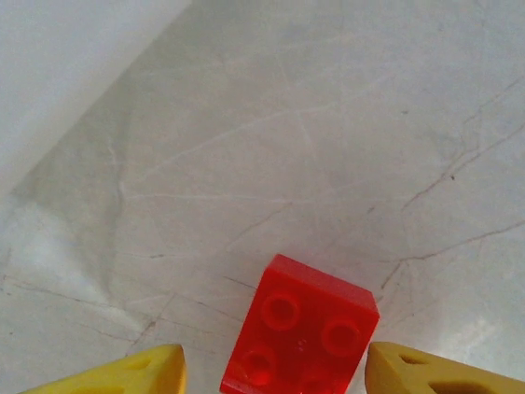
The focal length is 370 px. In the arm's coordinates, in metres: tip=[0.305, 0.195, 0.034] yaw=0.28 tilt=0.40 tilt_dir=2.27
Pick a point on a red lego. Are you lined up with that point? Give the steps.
Red lego: pixel (311, 321)
Spot straight below the gripper: (274, 363)
Gap right in the picture ≈ 0.009 m
Gap up in the picture ≈ 0.011 m
Picture right, in the arm's axes = (cos(yaw), sin(yaw)) = (cos(0.28), sin(0.28)) = (0.961, 0.276)
Picture up, in the arm's axes = (-sin(yaw), cos(yaw)) = (-0.276, 0.961)
Move = gap right × picture right + gap up × picture up = 0.009 × (0.961, 0.276) + 0.011 × (-0.276, 0.961) = (0.006, 0.013) m
Target = tip + move = (0.305, 0.195) + (0.006, 0.013) = (0.311, 0.208) m
Length of the move = √(0.006² + 0.013²) = 0.014 m
Lined up (within 0.02 m)? 0.014 < 0.02, so yes
